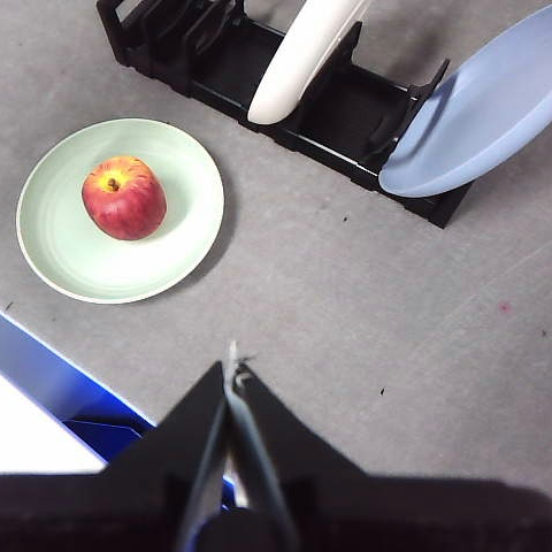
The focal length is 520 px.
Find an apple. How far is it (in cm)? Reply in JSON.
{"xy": [123, 197], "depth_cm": 44.7}
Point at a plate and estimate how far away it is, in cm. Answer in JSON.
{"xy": [182, 219], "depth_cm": 50.9}
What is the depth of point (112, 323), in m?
0.477
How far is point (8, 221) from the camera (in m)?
0.524
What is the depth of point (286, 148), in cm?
53.4
